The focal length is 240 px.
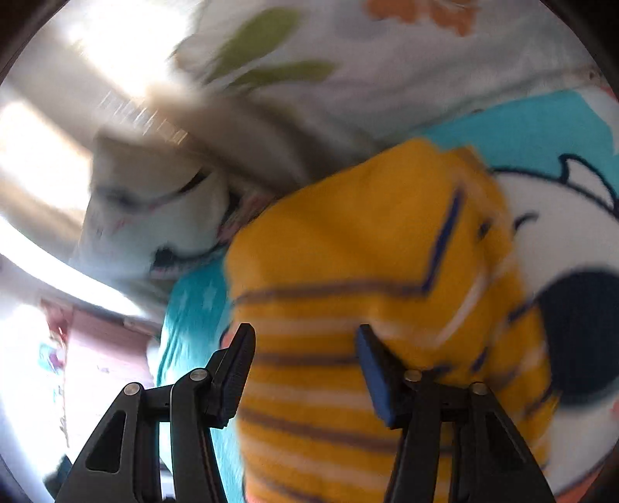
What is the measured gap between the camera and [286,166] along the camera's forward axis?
0.885 ft

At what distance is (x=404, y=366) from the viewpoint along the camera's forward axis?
0.09 meters

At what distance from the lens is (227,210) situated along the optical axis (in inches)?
9.96

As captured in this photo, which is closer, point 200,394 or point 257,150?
point 200,394

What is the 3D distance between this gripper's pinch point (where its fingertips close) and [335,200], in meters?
0.08

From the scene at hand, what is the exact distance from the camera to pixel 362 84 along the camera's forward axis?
0.458 feet

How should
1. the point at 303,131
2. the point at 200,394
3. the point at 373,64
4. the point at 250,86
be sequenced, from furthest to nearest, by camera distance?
the point at 303,131
the point at 250,86
the point at 373,64
the point at 200,394

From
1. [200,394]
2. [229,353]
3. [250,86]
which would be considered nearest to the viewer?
[200,394]

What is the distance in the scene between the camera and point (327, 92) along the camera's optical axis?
154mm

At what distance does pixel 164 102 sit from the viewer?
176mm

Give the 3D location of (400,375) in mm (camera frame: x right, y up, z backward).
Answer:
(34, -40, -74)

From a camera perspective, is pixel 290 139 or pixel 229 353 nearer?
pixel 229 353

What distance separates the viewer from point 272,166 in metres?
0.27

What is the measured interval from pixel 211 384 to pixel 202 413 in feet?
0.04

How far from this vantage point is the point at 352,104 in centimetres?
16.3

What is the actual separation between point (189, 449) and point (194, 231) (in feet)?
0.78

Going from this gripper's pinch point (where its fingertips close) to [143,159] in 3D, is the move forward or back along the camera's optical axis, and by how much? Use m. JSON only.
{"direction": "forward", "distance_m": 0.031}

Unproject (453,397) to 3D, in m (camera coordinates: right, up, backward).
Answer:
(0.051, -0.046, -0.061)

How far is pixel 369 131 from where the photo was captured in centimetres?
19.6

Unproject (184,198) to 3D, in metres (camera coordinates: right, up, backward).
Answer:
(-0.117, 0.063, -0.203)

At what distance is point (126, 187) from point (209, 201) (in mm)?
91

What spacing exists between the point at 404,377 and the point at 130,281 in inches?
14.36

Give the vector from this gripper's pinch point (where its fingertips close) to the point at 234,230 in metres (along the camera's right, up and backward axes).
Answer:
(-0.088, 0.077, -0.153)

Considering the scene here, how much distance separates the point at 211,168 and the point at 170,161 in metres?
0.05

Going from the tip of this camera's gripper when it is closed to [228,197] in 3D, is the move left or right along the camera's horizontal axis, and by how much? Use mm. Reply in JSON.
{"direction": "left", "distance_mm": 86}
